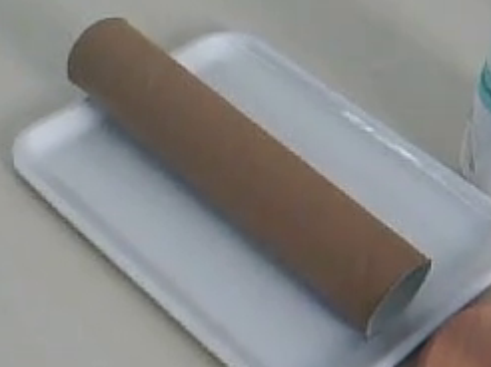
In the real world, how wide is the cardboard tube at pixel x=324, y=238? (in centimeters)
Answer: 5.1 cm
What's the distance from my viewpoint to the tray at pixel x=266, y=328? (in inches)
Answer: 20.2 in
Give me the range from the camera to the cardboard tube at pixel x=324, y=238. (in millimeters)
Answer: 506 mm
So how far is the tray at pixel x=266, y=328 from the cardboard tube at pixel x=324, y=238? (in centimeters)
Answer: 5.6 cm
